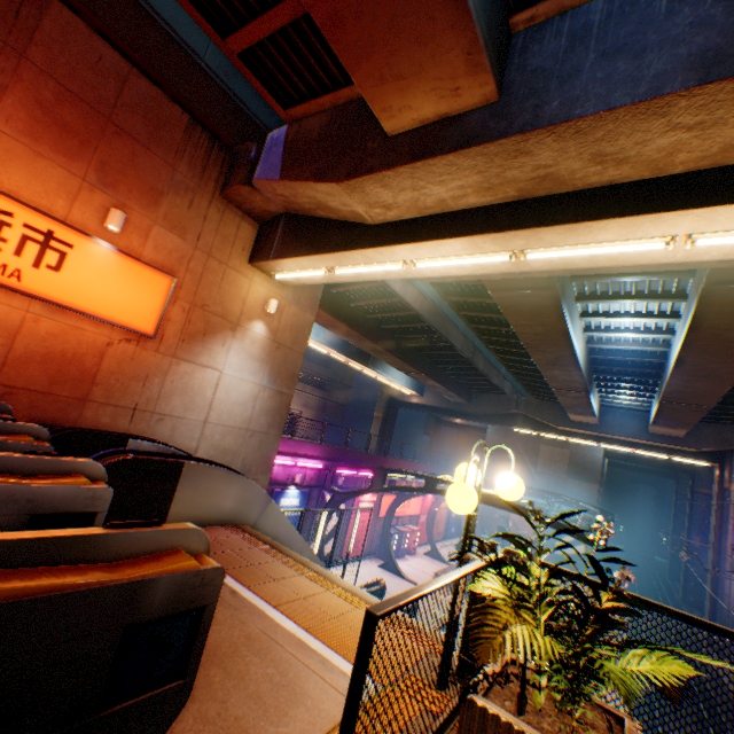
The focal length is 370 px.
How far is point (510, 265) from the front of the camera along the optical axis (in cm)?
776

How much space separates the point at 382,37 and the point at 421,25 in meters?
0.60

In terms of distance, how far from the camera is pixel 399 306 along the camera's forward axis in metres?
20.9

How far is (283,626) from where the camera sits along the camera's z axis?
3701 millimetres

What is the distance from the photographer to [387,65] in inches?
227

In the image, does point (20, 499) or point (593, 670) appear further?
point (20, 499)

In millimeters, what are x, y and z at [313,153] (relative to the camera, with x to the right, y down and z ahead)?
(-1205, -4831, 8289)

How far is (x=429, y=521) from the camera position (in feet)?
101

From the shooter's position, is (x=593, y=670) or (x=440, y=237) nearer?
(x=593, y=670)

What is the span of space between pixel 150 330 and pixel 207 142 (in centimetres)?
531

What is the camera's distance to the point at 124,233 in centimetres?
851

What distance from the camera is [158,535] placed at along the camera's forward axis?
215cm

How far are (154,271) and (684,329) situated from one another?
15.8 metres

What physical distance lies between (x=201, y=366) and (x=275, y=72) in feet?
24.3

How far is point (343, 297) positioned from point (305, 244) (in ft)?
34.2

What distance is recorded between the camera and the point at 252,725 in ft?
8.09

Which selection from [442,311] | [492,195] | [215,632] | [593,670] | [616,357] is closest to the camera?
[593,670]

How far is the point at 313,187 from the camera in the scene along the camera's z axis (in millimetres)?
8188

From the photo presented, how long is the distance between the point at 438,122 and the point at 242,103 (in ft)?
23.9

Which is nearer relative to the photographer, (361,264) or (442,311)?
(361,264)

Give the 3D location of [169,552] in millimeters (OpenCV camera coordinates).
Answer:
(-1176, 1101, 2182)

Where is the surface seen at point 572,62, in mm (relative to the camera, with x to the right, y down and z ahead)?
(2951, -4366, 5262)

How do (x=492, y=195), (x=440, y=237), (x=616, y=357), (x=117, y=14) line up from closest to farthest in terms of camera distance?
(x=492, y=195) < (x=440, y=237) < (x=117, y=14) < (x=616, y=357)
